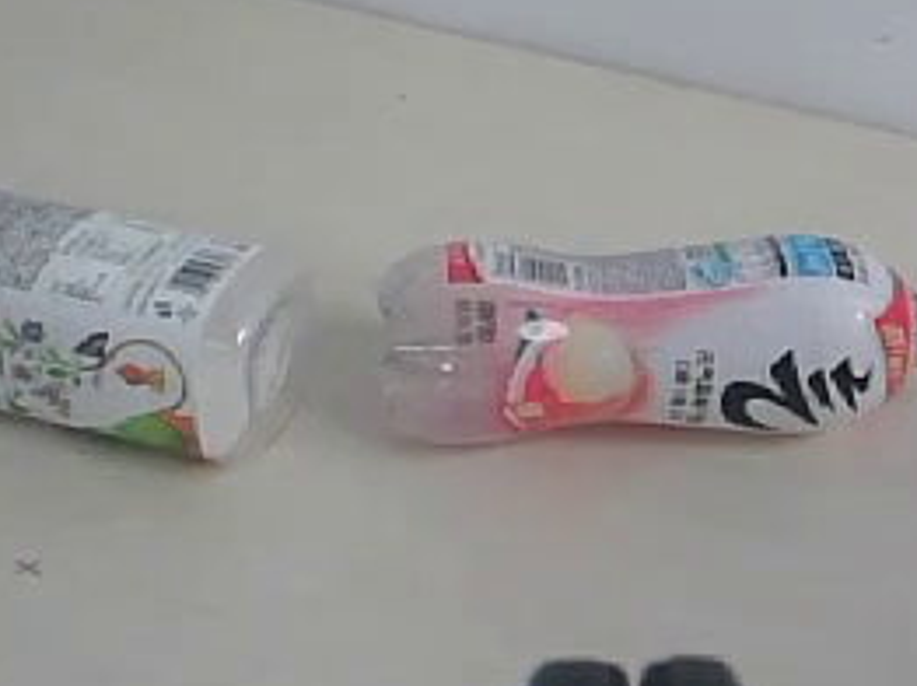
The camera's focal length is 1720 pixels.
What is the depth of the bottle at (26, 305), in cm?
55.7
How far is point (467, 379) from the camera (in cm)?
54.8
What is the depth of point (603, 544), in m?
0.55
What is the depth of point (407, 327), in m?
0.55
